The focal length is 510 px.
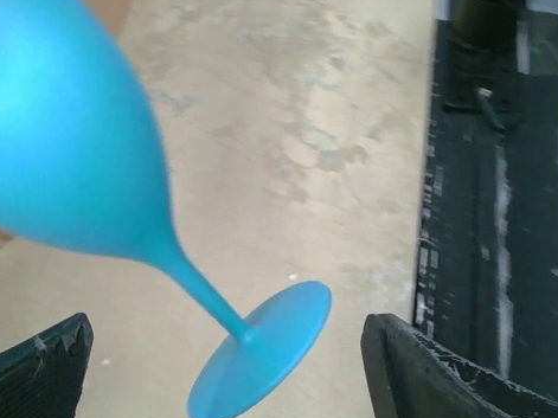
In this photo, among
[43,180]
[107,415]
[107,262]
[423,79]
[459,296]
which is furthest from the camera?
[423,79]

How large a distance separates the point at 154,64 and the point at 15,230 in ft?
1.445

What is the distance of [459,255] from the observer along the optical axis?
0.416 metres

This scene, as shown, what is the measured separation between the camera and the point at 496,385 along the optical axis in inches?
3.72

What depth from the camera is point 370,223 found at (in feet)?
1.454

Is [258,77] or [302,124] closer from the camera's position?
[302,124]

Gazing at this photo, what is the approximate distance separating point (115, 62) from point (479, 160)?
0.374 m

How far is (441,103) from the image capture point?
0.501 meters

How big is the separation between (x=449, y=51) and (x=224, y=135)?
0.800 ft

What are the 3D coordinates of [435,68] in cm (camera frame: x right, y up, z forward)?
(15.8, 14.2, 52.8)

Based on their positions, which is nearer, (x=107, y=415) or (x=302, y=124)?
(x=107, y=415)

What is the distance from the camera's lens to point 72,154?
154mm

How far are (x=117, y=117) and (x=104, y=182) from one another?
0.069 ft

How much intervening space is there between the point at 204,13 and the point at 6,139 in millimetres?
507

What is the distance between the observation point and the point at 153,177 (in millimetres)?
173

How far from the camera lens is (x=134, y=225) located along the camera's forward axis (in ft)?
0.558

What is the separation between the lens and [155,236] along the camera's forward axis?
0.177 m

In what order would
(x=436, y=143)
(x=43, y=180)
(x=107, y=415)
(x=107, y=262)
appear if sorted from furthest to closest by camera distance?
(x=436, y=143)
(x=107, y=262)
(x=107, y=415)
(x=43, y=180)

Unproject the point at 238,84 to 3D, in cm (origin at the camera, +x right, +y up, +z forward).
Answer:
(-4.3, 13.0, 54.4)

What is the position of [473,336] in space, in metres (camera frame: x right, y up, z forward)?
(0.145, -0.096, 0.379)

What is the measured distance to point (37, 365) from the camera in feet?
0.353

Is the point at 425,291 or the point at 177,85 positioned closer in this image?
the point at 425,291

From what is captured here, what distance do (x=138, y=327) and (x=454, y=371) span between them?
0.349m
